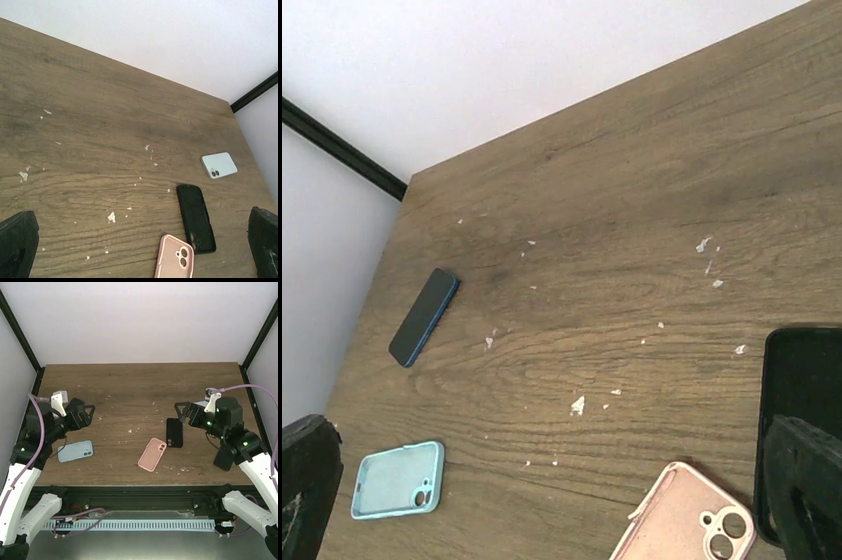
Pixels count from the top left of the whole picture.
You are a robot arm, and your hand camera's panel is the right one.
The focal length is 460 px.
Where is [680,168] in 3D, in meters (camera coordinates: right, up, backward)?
(0.130, 0.122, -0.503)

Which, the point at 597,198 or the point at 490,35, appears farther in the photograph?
the point at 490,35

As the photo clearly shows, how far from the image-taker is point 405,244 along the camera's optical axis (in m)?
0.809

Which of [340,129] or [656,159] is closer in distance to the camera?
[656,159]

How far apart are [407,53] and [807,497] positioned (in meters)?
0.723

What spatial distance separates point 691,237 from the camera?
0.455 meters

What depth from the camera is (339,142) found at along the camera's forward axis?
0.846m

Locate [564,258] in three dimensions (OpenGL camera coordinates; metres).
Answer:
(0.002, 0.026, -0.549)

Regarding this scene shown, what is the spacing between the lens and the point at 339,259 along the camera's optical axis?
84.4cm

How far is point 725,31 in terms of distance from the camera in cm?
54.7

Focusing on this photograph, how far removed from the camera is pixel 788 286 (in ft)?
1.242

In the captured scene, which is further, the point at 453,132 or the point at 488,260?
the point at 453,132

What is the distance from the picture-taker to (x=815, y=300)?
0.361m

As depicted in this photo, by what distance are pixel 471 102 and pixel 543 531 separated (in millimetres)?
609

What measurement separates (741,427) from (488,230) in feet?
1.446

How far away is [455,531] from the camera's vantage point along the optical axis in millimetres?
465

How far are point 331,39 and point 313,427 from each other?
73.0 centimetres
